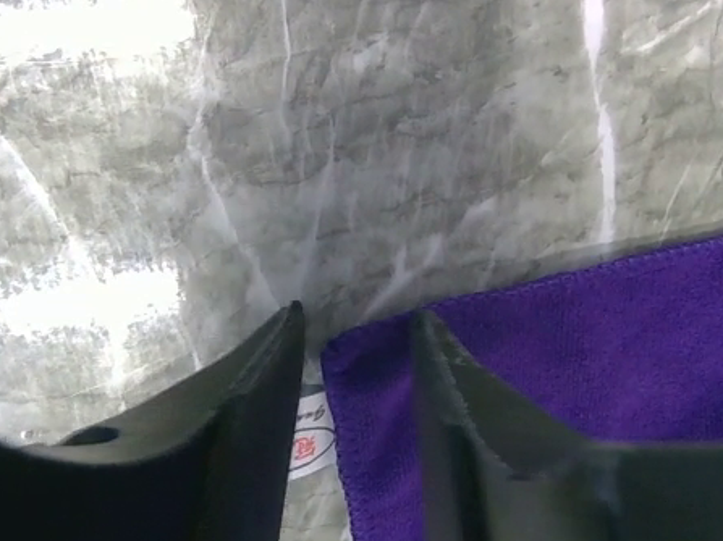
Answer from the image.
Along the camera's viewing axis, the spot at (646, 223) is 16 cm out.
Along the camera's viewing axis, the spot at (500, 238) is 15 cm out.
Along the camera's viewing axis, the spot at (26, 31) is 12 cm out.
Along the camera's viewing axis, the spot at (410, 157) is 14 cm out.
Along the camera's viewing axis, the spot at (151, 273) is 14 cm out.
Along the camera's viewing axis, the spot at (172, 317) is 15 cm out.
